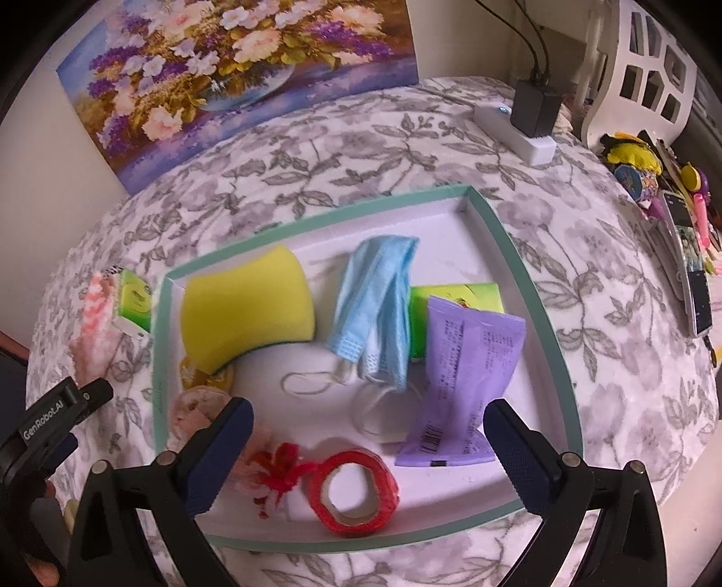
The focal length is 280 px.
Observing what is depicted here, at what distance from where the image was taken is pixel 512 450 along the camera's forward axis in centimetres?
7.9

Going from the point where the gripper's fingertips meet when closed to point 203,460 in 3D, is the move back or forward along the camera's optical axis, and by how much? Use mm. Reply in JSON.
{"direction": "back", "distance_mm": 64}

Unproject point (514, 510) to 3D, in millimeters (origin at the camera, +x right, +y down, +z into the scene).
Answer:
(85, 110, 113)

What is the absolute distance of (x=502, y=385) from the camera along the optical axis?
13.8 centimetres

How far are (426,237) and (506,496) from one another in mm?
203

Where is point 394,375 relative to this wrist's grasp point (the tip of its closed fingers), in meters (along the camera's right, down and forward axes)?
(0.015, -0.003, 0.028)

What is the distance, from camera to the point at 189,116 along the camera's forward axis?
0.298 metres

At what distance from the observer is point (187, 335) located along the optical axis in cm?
16.1

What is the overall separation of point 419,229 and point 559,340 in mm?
144

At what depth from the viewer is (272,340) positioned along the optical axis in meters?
0.174

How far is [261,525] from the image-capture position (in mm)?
149

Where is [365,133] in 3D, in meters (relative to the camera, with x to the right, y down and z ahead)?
(-0.001, -0.231, 0.291)

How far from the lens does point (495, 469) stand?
0.146m

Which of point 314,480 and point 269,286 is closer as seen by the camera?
point 314,480

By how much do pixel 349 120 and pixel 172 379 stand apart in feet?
1.222

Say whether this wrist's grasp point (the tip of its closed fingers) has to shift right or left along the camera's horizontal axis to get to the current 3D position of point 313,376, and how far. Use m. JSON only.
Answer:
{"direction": "left", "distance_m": 0.037}

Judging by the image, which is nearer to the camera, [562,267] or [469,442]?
[469,442]

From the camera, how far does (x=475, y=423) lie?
0.129 meters

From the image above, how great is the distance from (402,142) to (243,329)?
0.269 meters

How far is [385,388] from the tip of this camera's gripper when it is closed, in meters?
0.049

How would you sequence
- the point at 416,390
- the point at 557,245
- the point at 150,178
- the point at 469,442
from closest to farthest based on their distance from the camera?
the point at 469,442, the point at 416,390, the point at 557,245, the point at 150,178

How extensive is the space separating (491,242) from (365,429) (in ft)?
0.546

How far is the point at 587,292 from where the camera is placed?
0.590 ft

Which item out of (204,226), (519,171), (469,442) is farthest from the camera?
(204,226)

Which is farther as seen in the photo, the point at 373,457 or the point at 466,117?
the point at 466,117

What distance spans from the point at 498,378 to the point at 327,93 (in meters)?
0.469

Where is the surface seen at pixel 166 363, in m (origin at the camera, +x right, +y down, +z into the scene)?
(-0.172, 0.039, 0.192)
